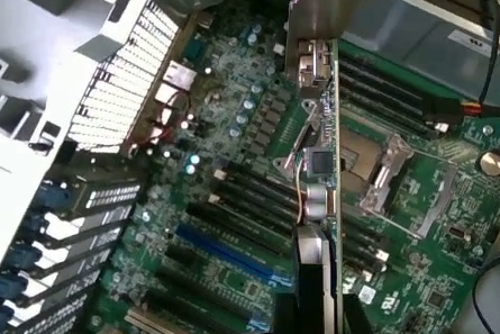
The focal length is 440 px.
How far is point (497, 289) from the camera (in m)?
0.374
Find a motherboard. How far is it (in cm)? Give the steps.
Location: (243, 164)
Edge pixels: (147, 157), (464, 299)
Size in the image = √((464 - 147)² + (299 - 157)²) = 347 px
Real size ≈ 29.3 cm
Distance = focal length × real size / size in the image = 440 × 29.3 / 347 = 37.2 cm
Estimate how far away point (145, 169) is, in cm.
38.3
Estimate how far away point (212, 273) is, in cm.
37.8
